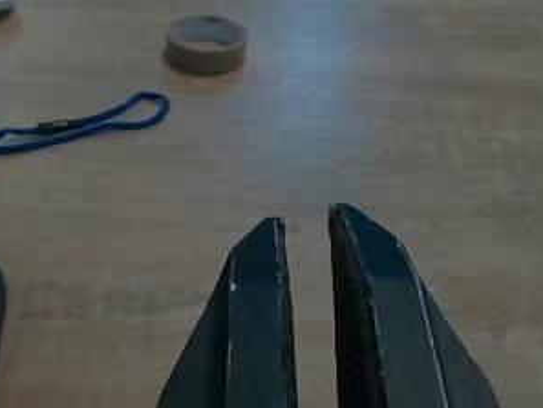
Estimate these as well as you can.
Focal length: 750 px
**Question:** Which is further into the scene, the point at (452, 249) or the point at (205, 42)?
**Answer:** the point at (205, 42)

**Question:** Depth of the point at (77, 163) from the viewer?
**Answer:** 37.5 cm

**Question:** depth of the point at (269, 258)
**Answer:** 9.7 cm

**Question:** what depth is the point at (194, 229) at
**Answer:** 34.5 cm

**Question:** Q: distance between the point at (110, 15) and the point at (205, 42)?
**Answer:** 9.0 cm

